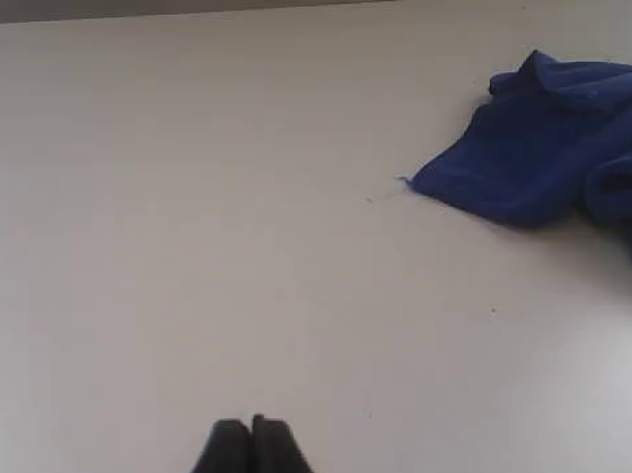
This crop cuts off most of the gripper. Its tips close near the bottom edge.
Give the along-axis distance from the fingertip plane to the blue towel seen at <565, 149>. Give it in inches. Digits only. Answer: 12.0
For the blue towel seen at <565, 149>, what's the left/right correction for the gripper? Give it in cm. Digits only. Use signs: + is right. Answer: +19.4
